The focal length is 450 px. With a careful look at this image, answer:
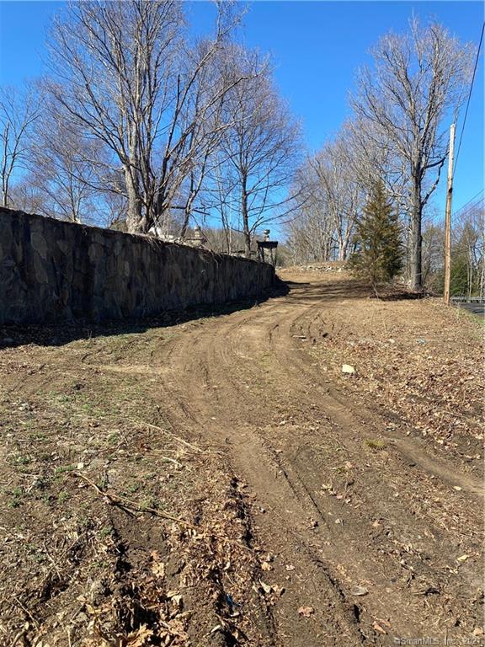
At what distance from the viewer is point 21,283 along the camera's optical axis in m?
7.71

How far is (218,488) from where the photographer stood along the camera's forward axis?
3361mm

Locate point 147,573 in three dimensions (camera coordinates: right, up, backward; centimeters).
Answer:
(-51, -134, -241)

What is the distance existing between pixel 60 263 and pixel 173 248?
4322 mm

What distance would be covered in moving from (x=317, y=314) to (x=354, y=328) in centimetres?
237

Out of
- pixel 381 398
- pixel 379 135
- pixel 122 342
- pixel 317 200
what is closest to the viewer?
pixel 381 398

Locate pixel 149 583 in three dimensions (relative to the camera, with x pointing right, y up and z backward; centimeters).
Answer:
(-48, -135, -234)

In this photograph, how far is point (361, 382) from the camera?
654 centimetres

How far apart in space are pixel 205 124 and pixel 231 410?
14514 millimetres

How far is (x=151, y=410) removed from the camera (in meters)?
4.86

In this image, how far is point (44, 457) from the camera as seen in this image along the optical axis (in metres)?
3.44

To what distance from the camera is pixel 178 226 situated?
2827cm

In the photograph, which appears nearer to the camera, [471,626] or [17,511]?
[471,626]

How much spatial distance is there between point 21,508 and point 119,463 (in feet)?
2.79

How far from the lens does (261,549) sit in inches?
109

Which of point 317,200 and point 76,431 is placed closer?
point 76,431

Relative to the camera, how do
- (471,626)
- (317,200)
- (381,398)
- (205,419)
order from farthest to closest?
(317,200)
(381,398)
(205,419)
(471,626)

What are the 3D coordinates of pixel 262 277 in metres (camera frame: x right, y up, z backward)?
(0.96, 2.23, -21.83)

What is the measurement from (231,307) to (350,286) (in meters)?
9.64

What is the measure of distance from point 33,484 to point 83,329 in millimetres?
5657

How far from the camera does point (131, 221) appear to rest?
15.0 meters

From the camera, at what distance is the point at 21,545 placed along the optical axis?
2449 millimetres
